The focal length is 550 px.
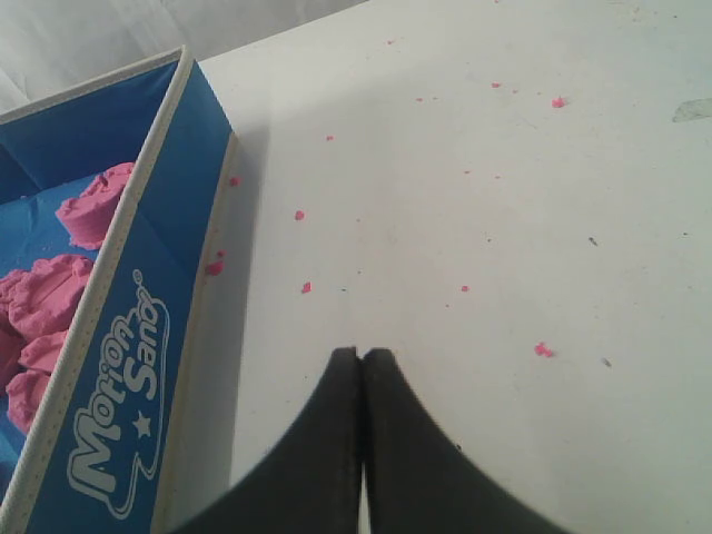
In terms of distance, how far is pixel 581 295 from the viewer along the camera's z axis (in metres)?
0.274

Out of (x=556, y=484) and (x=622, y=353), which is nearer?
(x=556, y=484)

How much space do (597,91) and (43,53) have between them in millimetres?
710

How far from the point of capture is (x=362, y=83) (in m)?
0.513

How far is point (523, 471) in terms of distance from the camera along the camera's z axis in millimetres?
222

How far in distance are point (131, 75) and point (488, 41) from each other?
31.3cm

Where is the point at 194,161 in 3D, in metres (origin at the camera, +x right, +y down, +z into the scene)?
(-0.117, -0.059, 0.400)

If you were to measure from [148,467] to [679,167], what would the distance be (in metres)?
0.321

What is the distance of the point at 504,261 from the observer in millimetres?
304

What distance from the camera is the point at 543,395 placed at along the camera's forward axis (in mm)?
242

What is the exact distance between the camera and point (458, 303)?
0.292 meters

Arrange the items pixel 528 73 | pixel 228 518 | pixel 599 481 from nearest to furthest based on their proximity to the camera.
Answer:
pixel 228 518 → pixel 599 481 → pixel 528 73

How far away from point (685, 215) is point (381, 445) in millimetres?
275

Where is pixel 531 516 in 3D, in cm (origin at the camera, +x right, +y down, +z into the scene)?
(2.0, 3.1, 6.2)

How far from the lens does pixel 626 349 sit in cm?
24.6

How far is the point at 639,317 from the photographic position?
256 millimetres

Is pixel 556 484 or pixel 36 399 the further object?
pixel 36 399

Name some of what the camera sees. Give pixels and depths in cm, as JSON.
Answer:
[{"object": "blue sand box", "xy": [134, 367], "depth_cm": 25.8}]
